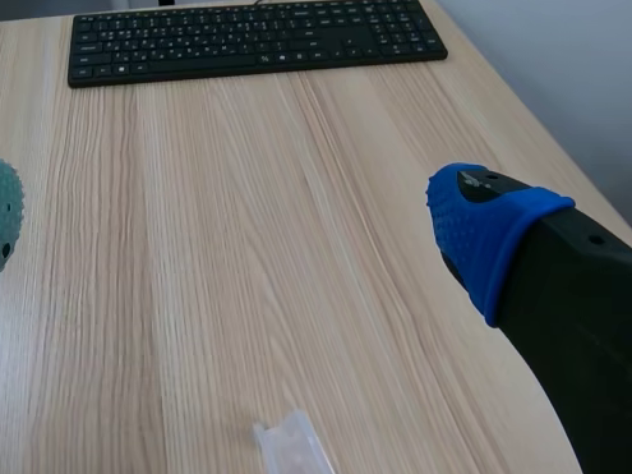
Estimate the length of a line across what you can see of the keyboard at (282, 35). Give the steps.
Real span: about 41.4 cm
Endpoints: (71, 51), (432, 24)
Apparent span = sqrt((432 - 71)^2 + (51 - 24)^2) = 362 px
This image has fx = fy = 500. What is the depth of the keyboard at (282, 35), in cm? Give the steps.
Depth = focal length * real span / apparent span = 500 * 41.4 / 362 = 57.2 cm
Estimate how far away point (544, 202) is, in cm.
8.5
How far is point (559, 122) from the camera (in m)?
0.703
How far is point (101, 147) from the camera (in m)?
0.459
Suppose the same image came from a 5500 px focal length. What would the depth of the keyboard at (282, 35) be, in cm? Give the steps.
Depth = focal length * real span / apparent span = 5500 * 41.4 / 362 = 629.0 cm
